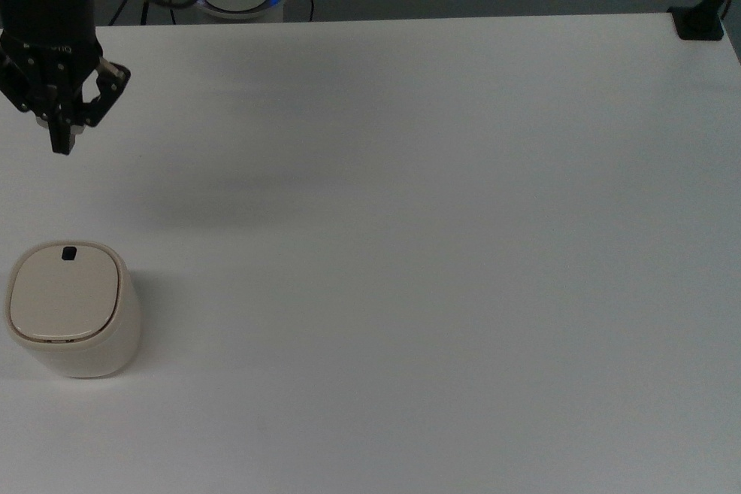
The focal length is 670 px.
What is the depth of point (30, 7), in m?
0.51
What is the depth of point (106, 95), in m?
0.59
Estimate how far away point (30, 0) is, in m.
0.50
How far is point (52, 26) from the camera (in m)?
0.52
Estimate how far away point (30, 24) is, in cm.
51.5
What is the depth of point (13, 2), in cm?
50.4
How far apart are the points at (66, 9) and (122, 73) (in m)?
0.08
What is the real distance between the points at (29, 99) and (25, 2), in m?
0.12
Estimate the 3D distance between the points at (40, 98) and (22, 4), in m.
0.10
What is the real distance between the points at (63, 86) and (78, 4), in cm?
8.3
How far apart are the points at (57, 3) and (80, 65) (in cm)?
6.7
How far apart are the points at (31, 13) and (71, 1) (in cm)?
3.1
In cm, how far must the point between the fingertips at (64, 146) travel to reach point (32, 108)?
4.9
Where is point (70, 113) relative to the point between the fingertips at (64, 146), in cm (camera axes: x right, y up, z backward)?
2.0, 2.1, 4.4
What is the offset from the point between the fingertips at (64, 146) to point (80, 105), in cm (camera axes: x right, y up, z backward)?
2.7, 3.0, 3.7
